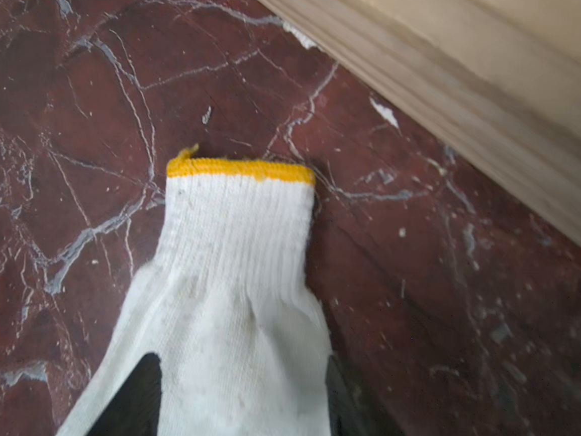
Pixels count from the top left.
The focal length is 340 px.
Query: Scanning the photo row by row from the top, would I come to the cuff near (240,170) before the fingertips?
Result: Yes.
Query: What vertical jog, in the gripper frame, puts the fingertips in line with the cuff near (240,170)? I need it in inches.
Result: Go 0.9 in up.
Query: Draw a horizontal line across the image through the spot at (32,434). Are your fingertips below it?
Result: No.
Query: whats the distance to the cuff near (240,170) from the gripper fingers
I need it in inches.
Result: I estimate 3.0 in.
